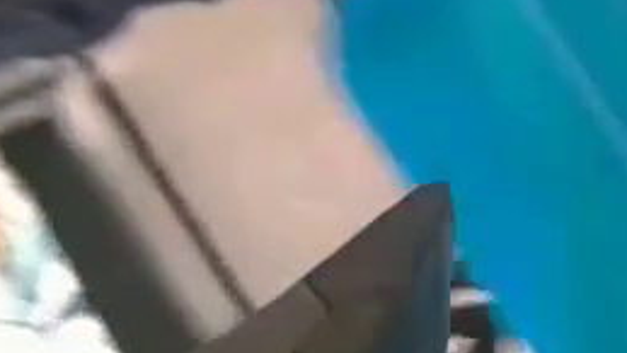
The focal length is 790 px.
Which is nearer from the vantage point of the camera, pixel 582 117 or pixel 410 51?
pixel 410 51

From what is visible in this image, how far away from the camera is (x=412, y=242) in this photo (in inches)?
3.36

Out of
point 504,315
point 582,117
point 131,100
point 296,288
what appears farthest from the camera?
point 131,100

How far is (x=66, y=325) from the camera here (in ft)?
6.728

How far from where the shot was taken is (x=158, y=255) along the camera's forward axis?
217.6 centimetres

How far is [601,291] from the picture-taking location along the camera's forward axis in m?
0.188

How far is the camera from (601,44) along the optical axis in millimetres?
191

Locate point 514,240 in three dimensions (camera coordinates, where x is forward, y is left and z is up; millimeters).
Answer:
(178, -46, -15)

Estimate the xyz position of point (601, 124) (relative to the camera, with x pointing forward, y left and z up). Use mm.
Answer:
(203, -78, 13)

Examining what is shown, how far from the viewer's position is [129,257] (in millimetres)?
2154

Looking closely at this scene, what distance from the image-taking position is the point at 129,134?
1.943 metres

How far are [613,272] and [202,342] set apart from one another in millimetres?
2079

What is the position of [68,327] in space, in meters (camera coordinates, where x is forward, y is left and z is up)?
(2.053, 0.549, -0.343)

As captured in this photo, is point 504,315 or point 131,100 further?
point 131,100

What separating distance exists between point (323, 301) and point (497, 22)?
0.144 meters

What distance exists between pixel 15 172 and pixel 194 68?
645 millimetres

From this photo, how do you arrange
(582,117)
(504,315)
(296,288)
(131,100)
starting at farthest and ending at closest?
1. (131,100)
2. (582,117)
3. (504,315)
4. (296,288)

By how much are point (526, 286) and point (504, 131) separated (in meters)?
0.038

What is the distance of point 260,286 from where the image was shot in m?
1.925

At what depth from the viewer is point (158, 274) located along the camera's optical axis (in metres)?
2.187

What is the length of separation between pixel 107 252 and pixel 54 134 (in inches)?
12.58

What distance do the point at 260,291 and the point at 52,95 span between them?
72.1 centimetres
